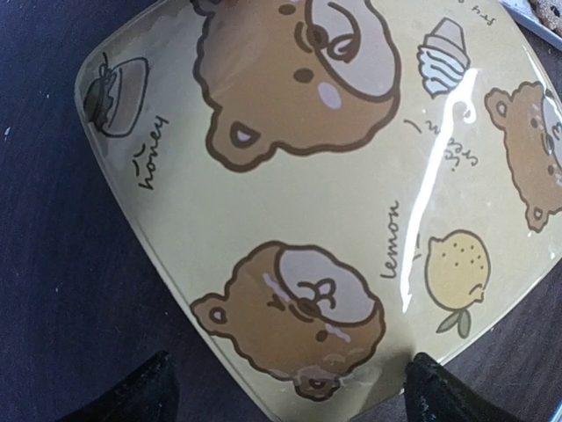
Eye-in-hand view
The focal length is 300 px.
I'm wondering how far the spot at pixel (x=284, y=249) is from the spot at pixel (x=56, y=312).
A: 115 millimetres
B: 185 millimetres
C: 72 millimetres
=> B
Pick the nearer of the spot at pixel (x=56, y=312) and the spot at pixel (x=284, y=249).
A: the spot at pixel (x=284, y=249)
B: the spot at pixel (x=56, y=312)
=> A
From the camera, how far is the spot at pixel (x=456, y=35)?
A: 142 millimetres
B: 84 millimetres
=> B
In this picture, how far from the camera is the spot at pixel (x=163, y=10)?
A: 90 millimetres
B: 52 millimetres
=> A
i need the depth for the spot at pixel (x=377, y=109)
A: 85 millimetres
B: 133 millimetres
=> A
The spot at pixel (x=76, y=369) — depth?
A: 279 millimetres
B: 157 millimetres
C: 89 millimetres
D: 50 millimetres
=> B
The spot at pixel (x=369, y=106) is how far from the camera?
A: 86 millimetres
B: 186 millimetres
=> A
